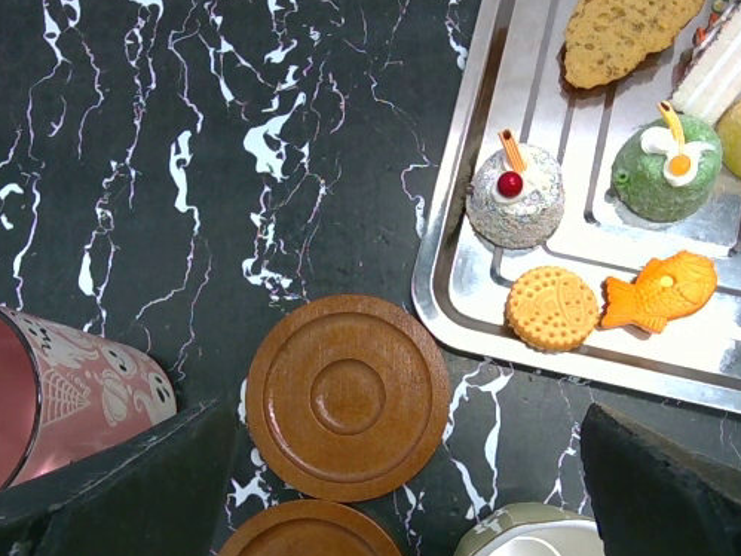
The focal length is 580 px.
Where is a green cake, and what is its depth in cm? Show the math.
Location: (652, 188)
Edge pixels: (643, 216), (692, 118)
Apparent size = √((692 − 643)² + (216 − 118)²) = 110 px
Actual size ≈ 5.5 cm
Distance from the camera = focal length × actual size / apparent size = 580 × 5.5 / 110 = 29.0 cm
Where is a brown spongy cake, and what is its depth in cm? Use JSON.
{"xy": [625, 21], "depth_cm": 32.5}
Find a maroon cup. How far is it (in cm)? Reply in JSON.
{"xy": [45, 393], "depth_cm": 20.8}
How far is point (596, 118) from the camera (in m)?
0.338
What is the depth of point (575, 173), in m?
0.333
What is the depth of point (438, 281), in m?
0.325
